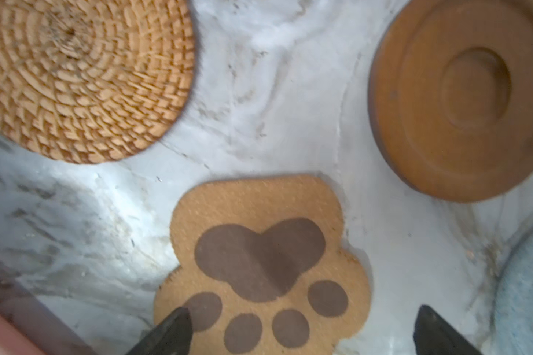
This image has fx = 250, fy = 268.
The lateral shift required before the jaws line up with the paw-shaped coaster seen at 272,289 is 17 millimetres left.
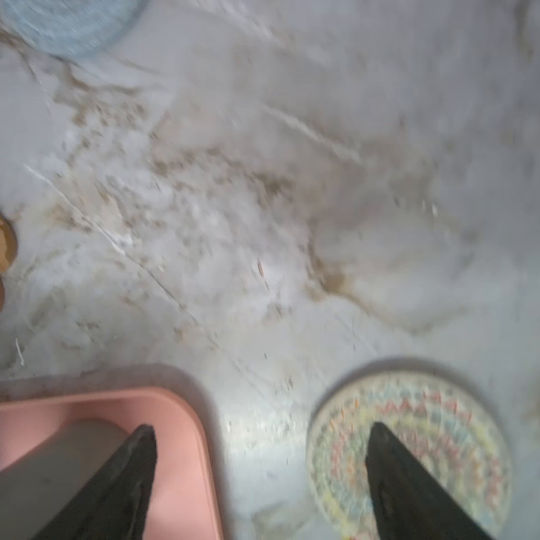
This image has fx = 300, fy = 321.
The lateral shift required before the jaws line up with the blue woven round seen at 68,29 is 116 millimetres left.
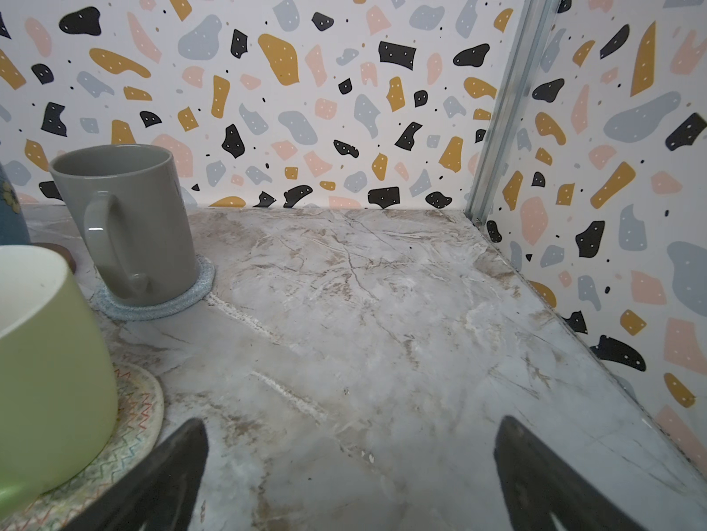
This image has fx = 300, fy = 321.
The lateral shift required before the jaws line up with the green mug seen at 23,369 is 134 millimetres left.
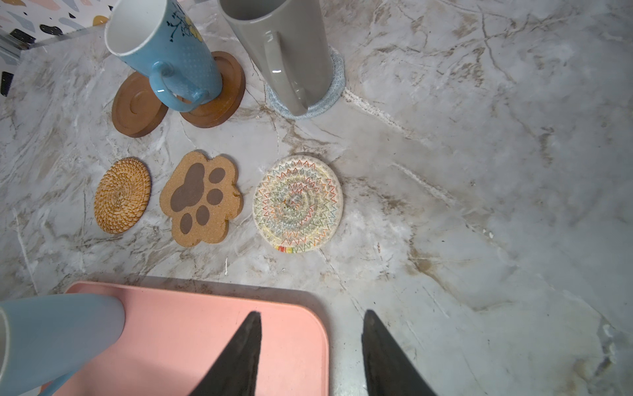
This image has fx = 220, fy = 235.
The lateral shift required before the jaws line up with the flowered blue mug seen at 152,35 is 151 millimetres left.
